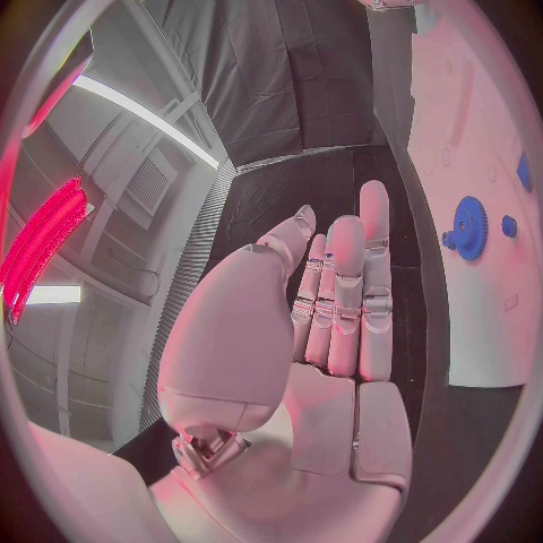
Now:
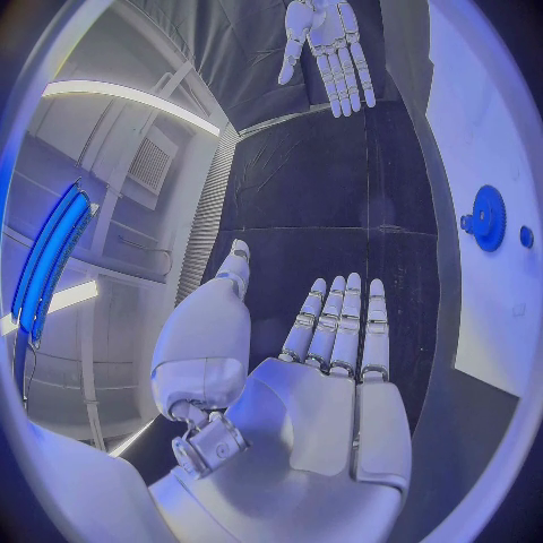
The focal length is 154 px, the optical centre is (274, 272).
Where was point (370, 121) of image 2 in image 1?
[358, 164]
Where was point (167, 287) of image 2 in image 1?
[152, 310]
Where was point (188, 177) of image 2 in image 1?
[183, 204]
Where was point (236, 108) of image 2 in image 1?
[236, 144]
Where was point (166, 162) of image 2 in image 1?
[164, 186]
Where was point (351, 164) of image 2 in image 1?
[339, 204]
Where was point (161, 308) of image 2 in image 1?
[143, 330]
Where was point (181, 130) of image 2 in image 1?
[182, 158]
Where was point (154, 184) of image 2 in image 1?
[150, 205]
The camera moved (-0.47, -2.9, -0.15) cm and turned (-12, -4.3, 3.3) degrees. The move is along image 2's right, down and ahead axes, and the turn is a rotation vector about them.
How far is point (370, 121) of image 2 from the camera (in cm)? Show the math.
Same point in image 1: (358, 164)
Lens distortion: too large to triangulate
Depth ≈ 68.1 cm
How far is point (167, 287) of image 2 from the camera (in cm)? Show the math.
Same point in image 1: (152, 310)
Lens distortion: too large to triangulate
Depth ≈ 124.3 cm
